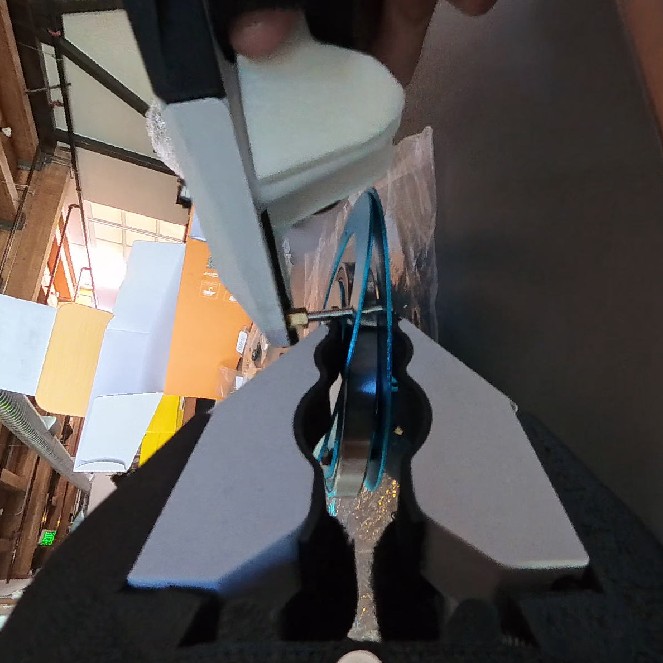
Need to know the nearer one: the point at (x=347, y=33) or the point at (x=184, y=541).
The point at (x=184, y=541)
Find the distance between the point at (x=640, y=556) and the camera. Measure in inches.
2.4 in
what's the real distance the point at (x=640, y=556) to the point at (x=467, y=47)
Measure in inches.
8.0 in
